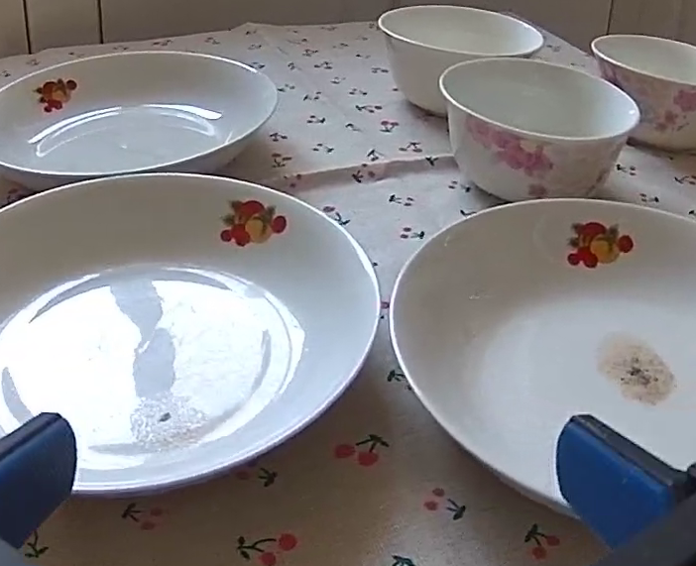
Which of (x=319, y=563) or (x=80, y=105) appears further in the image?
(x=80, y=105)

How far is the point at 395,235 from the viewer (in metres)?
0.35

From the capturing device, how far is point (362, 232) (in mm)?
358

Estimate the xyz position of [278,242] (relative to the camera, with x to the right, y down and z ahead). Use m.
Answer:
(-0.030, -0.017, 0.315)

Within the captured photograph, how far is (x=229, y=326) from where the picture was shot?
29.0 cm

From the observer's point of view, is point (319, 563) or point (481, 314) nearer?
point (319, 563)

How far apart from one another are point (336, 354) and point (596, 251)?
0.457ft

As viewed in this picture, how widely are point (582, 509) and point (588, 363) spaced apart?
0.15 meters

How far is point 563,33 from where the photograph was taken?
3.450 ft

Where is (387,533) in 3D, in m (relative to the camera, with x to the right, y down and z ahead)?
(0.012, 0.076, 0.217)

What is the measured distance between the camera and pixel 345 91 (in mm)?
513

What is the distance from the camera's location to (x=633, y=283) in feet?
1.03

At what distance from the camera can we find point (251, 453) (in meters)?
0.20

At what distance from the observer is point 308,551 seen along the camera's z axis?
21.0 cm

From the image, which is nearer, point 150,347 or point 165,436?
point 165,436

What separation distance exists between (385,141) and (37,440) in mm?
359

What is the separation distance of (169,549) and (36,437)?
0.10 m

